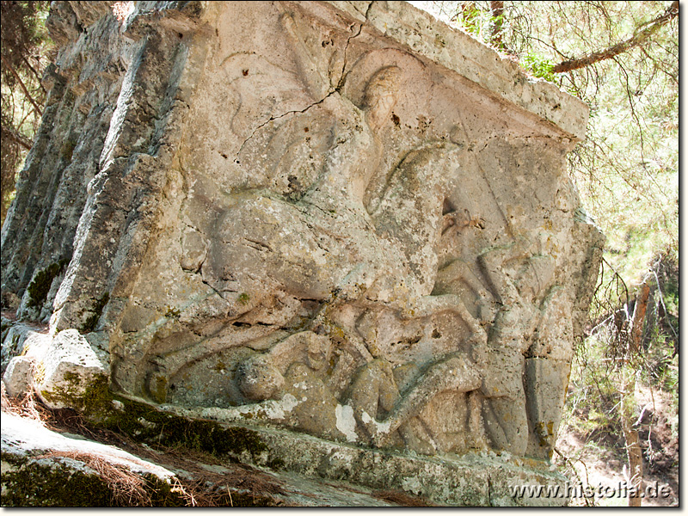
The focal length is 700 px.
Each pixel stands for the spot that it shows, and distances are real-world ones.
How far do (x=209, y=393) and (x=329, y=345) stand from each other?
2.45 feet

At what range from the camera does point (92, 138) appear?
14.9ft

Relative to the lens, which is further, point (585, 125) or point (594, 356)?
point (594, 356)

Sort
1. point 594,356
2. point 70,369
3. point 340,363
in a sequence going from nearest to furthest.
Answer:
point 70,369
point 340,363
point 594,356

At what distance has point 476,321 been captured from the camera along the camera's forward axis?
181 inches

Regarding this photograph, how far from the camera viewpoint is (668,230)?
7.68 m

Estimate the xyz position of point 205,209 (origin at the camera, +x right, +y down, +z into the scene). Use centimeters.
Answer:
(-74, -26, 375)

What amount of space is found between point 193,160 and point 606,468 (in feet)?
34.2

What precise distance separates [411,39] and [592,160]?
3673mm

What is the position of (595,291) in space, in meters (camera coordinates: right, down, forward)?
(2.10, 0.28, 5.83)

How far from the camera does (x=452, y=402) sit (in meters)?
4.48

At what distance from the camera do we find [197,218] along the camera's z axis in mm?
3723

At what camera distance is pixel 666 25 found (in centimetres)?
675

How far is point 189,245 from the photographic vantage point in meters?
3.68

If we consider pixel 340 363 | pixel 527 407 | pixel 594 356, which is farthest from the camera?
pixel 594 356

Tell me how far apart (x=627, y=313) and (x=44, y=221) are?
617 cm

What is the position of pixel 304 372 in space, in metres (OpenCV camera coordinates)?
(-0.22, 0.63, 3.82)

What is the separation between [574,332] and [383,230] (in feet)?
5.99

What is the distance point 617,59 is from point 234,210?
478 centimetres

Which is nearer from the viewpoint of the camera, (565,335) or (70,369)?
(70,369)

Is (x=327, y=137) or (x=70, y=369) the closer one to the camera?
(x=70, y=369)

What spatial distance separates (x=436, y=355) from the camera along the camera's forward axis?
175 inches

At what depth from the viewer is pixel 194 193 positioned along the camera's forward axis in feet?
12.2
